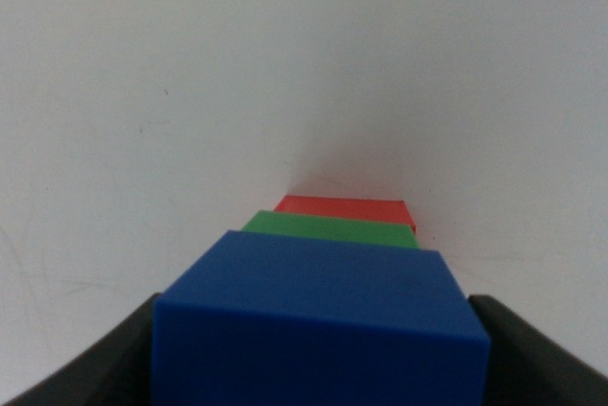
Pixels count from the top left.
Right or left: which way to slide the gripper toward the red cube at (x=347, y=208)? Right.
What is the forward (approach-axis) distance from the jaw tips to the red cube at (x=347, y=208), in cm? Roughly 9.3 centimetres.
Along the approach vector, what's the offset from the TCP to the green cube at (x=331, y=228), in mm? Roughly 58 millimetres.
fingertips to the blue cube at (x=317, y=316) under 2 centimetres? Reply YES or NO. NO.
